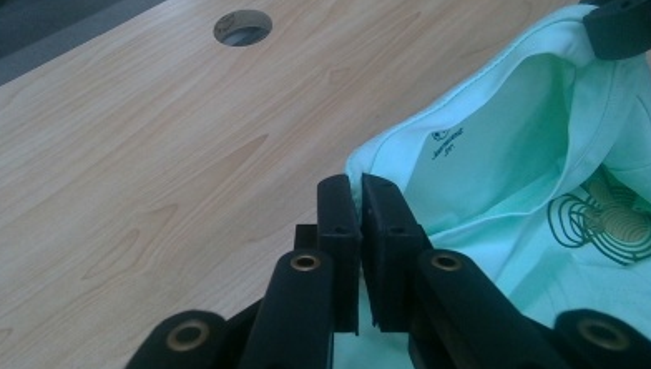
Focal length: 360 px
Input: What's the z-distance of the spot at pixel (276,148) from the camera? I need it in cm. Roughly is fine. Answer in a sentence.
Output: Along the camera's viewing axis, the spot at pixel (276,148) is 23 centimetres out.
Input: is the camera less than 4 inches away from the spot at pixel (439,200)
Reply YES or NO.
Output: NO
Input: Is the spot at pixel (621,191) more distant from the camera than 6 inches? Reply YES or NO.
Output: YES
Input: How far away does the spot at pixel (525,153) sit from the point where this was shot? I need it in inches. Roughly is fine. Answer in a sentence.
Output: From where the picture was taken, the spot at pixel (525,153) is about 7 inches away.
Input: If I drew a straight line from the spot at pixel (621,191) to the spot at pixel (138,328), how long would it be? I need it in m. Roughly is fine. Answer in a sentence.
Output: The distance of the spot at pixel (621,191) from the spot at pixel (138,328) is about 0.27 metres.
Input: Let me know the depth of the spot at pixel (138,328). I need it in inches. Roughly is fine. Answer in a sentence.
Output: The spot at pixel (138,328) is at a depth of 7 inches.
